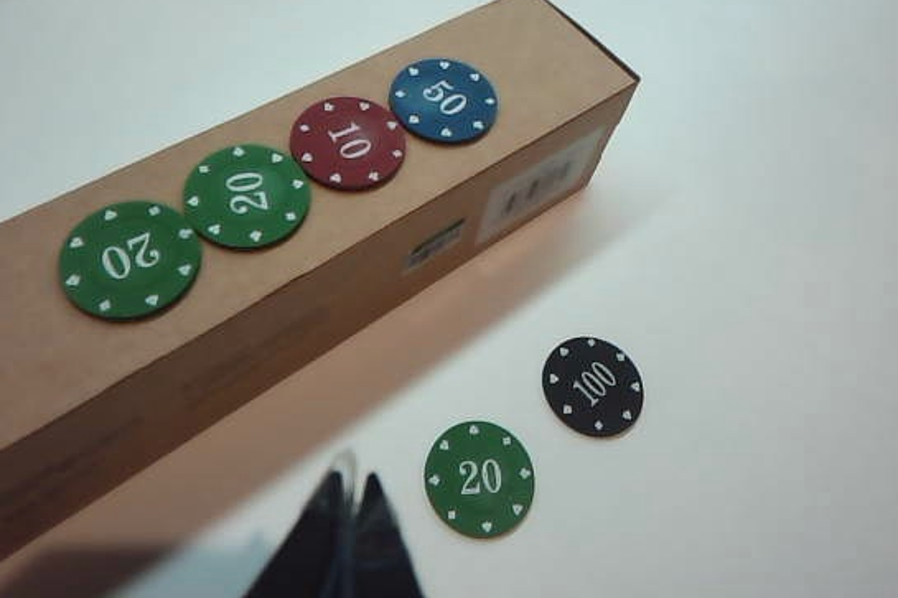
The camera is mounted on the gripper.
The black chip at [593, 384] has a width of 39mm.
